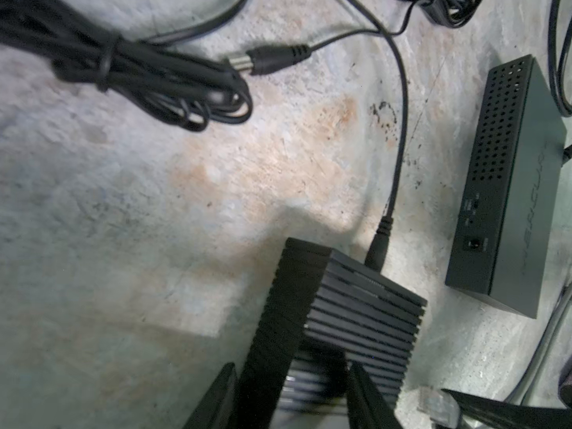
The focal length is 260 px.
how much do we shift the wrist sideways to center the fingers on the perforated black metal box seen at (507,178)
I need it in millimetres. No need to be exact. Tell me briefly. That's 144 millimeters right.
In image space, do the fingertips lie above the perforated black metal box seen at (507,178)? No.
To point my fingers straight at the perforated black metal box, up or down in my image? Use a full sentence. Shift up, then it points at the perforated black metal box.
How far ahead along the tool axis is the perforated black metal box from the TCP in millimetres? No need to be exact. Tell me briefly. 101 millimeters more.
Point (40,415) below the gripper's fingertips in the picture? Yes.
